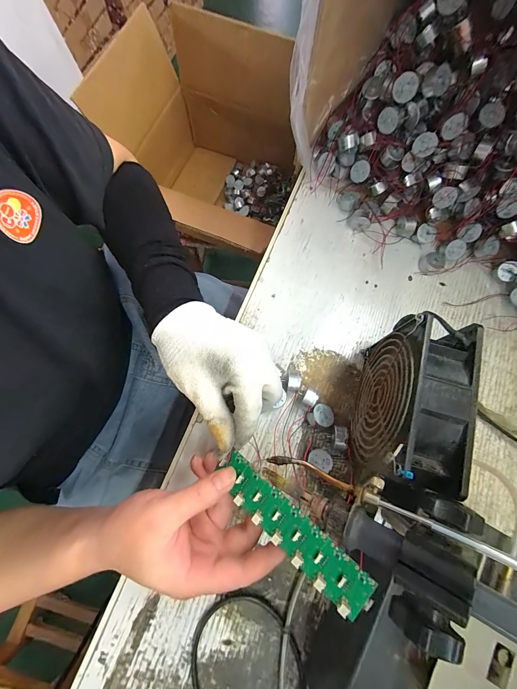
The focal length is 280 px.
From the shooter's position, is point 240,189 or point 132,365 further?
point 240,189

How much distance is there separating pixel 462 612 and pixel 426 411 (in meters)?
0.098

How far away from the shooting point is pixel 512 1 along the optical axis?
0.819 ft

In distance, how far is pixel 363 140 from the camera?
0.322m

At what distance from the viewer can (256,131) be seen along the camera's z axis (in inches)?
25.52

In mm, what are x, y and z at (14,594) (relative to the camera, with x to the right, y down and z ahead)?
(-211, 217, 241)

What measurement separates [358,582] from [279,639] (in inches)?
4.82

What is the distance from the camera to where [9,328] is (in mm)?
243

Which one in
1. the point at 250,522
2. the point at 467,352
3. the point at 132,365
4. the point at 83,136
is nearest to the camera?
the point at 467,352

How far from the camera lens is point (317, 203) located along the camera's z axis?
0.358 m

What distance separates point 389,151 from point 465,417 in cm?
30.2

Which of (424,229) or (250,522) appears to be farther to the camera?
(424,229)

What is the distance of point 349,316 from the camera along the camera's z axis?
0.324 meters

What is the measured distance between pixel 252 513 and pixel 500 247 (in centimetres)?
39.3

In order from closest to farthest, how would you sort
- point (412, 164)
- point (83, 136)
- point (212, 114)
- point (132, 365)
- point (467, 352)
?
point (467, 352), point (83, 136), point (412, 164), point (132, 365), point (212, 114)

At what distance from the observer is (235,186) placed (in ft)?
2.324

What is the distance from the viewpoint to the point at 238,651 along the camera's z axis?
245 millimetres

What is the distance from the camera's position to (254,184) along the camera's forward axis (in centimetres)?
70.0

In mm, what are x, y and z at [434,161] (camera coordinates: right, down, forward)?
(195, -203, 309)

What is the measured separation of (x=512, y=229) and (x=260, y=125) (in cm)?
56.8

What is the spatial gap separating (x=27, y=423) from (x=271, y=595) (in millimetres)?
298

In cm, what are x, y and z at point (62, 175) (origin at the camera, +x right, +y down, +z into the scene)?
(-17.6, -15.2, 25.0)

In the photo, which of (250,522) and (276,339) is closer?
(250,522)
